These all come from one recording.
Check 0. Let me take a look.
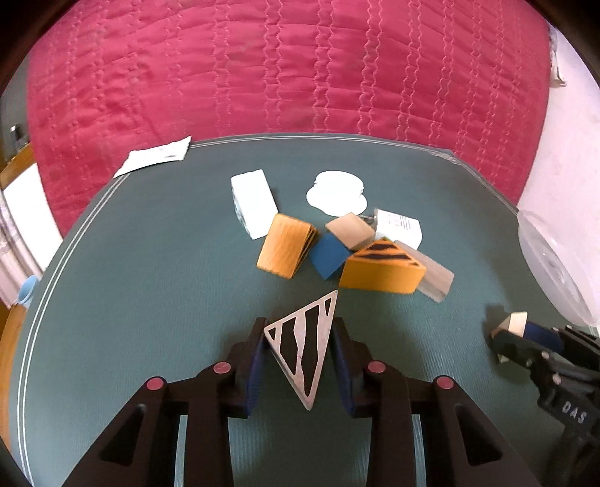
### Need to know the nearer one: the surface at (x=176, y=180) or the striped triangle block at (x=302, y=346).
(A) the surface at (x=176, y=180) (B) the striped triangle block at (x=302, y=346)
B

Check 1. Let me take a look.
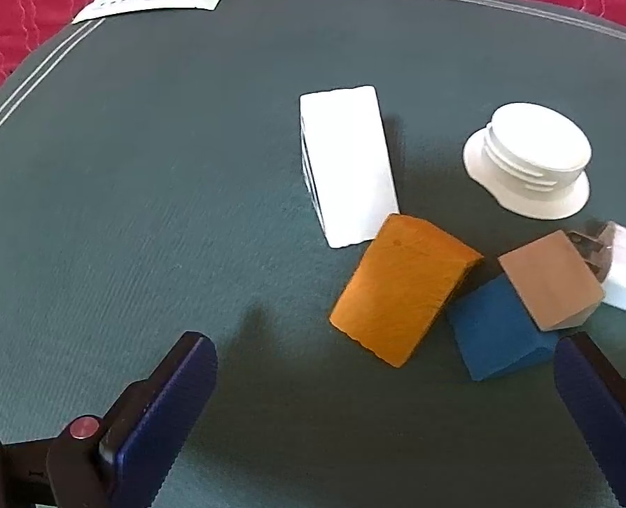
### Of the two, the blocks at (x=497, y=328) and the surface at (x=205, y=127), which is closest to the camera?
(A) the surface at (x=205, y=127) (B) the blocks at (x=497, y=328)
B

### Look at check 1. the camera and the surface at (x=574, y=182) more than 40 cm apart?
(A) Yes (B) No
B

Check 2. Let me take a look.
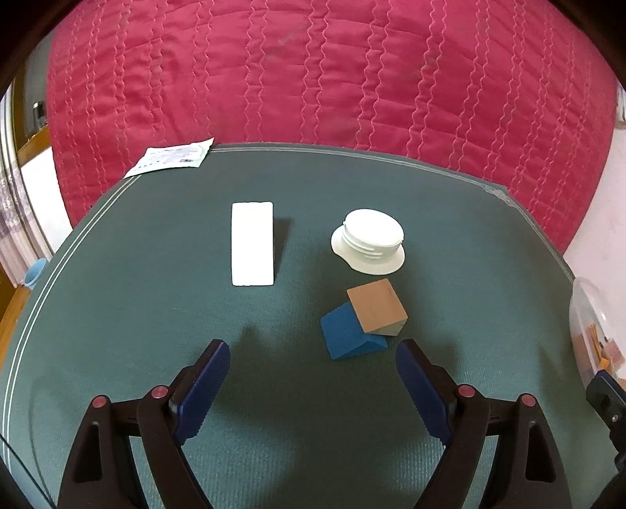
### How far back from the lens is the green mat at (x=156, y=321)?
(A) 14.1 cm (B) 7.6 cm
A

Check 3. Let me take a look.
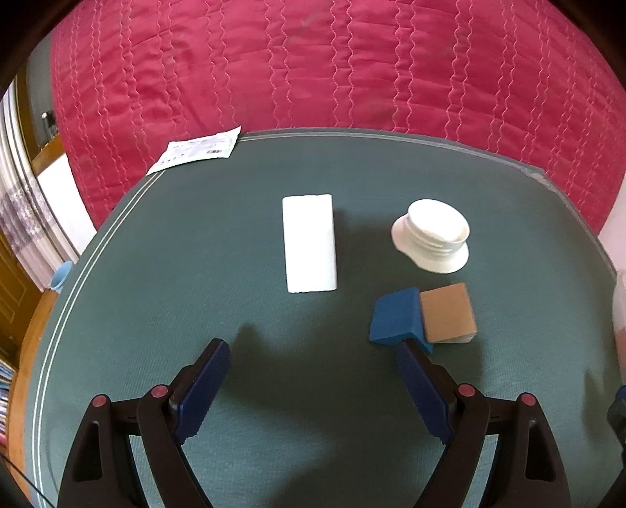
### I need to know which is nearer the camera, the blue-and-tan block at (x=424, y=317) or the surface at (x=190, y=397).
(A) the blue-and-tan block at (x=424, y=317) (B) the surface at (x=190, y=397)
B

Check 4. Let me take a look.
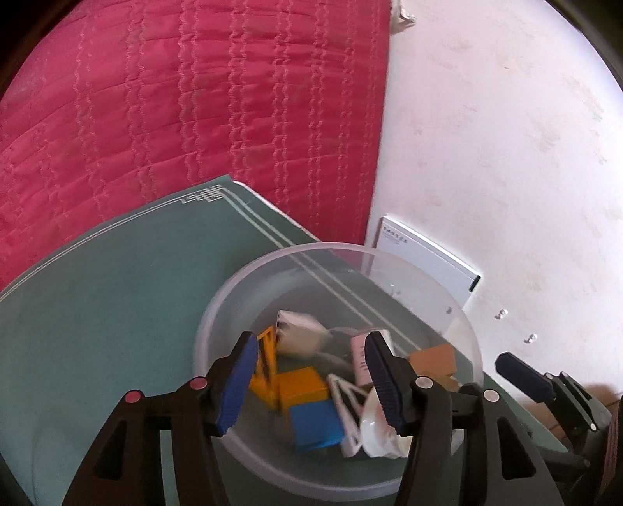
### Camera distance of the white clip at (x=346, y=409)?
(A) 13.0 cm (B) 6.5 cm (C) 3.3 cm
A

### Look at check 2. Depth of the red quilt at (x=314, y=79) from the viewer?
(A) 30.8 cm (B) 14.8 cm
A

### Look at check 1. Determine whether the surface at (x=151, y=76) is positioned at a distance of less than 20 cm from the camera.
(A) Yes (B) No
B

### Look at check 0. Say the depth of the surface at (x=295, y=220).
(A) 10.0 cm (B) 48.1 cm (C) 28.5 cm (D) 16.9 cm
D

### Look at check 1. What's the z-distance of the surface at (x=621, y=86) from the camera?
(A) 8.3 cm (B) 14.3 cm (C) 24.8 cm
C

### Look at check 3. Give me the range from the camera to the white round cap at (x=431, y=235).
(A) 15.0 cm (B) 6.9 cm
A

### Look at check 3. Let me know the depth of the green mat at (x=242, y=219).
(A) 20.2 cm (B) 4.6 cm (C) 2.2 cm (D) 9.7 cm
A

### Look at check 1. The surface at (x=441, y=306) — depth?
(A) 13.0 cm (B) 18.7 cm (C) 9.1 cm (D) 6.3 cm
A

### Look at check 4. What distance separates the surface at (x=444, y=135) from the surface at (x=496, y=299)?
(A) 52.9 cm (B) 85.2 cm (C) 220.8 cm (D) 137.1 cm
A

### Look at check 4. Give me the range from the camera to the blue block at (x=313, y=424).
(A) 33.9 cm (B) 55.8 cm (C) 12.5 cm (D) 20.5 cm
C

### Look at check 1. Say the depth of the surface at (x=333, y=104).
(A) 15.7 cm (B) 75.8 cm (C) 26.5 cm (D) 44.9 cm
A

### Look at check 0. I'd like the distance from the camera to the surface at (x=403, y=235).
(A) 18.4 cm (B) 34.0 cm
A

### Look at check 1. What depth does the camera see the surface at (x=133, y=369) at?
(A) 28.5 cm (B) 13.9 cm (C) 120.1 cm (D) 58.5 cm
B

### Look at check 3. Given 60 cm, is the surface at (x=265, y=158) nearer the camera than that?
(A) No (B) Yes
B

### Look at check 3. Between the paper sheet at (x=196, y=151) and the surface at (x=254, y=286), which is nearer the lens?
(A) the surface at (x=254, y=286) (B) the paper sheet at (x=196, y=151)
A

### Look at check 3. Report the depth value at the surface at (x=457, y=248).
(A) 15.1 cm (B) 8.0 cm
A

